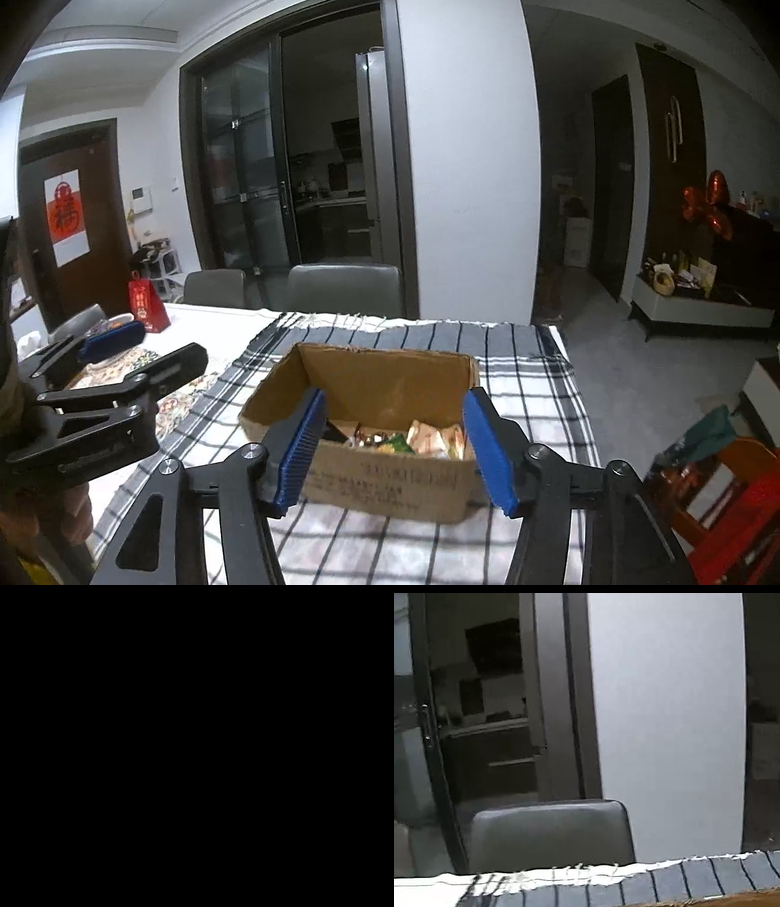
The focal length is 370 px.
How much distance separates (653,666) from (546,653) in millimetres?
482

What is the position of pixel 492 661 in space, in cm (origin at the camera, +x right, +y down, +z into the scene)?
(-95.6, -92.4, 356.0)

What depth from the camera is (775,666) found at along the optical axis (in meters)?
3.229

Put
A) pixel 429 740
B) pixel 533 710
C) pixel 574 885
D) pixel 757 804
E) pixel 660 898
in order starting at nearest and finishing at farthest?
pixel 660 898
pixel 574 885
pixel 429 740
pixel 533 710
pixel 757 804

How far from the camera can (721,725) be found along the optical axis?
1377mm

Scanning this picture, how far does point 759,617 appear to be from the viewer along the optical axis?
3189 millimetres

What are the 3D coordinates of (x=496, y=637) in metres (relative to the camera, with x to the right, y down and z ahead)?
(-0.911, -1.145, 3.461)

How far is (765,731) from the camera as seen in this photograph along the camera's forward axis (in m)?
3.221

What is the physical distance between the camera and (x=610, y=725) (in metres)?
1.413

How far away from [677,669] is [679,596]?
0.967 feet

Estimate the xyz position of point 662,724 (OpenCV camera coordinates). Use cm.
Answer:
(28.7, -10.1, 139.6)

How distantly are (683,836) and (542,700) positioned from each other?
86.6cm

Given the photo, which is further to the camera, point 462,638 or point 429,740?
point 462,638

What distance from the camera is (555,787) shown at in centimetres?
169.0

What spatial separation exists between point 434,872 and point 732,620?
1.832 meters

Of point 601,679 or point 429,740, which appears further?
point 429,740

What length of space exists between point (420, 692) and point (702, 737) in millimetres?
1230

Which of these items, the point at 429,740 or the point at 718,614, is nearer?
the point at 718,614

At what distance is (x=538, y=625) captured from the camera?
5.129ft

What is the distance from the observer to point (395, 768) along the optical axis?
64.61 inches

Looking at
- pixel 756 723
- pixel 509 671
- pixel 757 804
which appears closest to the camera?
pixel 757 804

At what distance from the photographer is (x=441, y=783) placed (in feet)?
5.271

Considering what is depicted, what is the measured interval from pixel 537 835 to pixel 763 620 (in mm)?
3368
